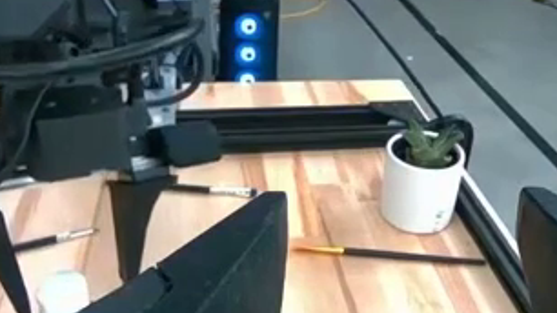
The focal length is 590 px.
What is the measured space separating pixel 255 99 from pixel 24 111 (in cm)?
49.1

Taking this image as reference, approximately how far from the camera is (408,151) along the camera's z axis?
0.565 metres

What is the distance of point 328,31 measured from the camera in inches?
128.79

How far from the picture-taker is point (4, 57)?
11.86 inches

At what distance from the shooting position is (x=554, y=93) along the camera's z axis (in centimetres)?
279.2

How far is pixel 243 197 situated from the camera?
612mm

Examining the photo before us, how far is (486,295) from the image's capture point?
1.633 feet

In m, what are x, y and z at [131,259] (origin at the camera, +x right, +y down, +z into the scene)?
(-0.090, 0.064, 0.391)

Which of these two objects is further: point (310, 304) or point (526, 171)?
point (526, 171)

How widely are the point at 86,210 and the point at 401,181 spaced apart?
0.979 feet

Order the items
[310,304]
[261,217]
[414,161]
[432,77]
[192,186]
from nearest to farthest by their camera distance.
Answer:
[261,217], [310,304], [414,161], [192,186], [432,77]

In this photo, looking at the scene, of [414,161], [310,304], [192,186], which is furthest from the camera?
[192,186]

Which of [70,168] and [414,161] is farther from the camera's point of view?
[414,161]

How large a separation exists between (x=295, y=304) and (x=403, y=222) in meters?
0.143

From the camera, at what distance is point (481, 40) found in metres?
3.344

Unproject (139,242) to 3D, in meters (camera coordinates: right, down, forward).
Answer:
(-0.085, 0.053, 0.388)

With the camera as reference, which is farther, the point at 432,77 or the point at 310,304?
the point at 432,77

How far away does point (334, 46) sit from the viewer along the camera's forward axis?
3117 millimetres

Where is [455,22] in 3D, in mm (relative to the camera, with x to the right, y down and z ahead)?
(1128, -848, 3600)

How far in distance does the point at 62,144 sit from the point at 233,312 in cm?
24.9

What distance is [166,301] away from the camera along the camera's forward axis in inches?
2.71

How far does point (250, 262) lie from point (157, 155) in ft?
1.030

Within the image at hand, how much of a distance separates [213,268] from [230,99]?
710mm
